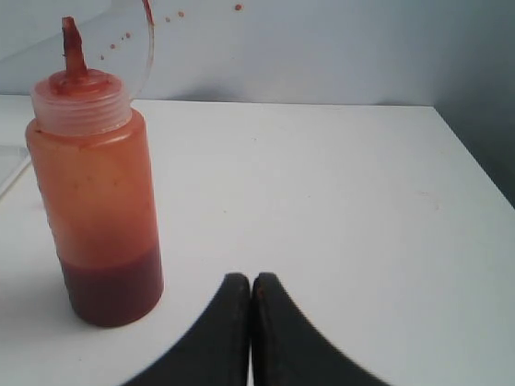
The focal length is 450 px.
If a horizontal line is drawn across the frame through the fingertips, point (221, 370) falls below it.
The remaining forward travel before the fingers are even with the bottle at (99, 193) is 15.6cm.
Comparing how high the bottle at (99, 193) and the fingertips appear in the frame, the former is higher.
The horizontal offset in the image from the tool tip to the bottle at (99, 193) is 8.6cm to the left.
